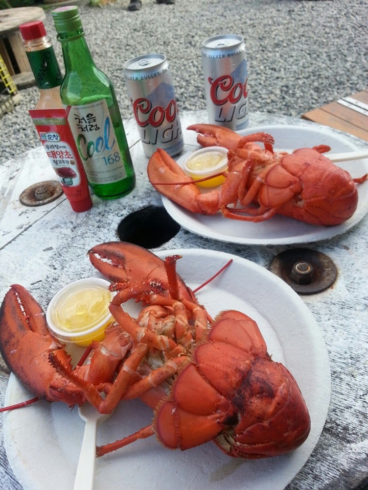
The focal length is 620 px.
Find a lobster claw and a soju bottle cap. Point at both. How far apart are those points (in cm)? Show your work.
Lobster claw: pixel (132, 265), depth ≈ 58.2 cm
Soju bottle cap: pixel (66, 19), depth ≈ 59.7 cm
Difference across the image ≈ 24.5 cm
Depth difference = 59.7 − 58.2 = 1.5 cm
Distance = √(difference across the image² + depth difference²) = √(24.5² + 1.5²) = 24.5 cm
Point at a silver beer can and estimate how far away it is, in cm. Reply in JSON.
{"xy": [154, 103], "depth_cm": 73.4}
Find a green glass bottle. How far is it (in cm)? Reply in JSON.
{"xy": [92, 111], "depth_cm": 65.0}
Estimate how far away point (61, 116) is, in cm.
62.8
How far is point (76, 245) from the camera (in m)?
0.689
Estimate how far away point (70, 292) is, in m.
0.584
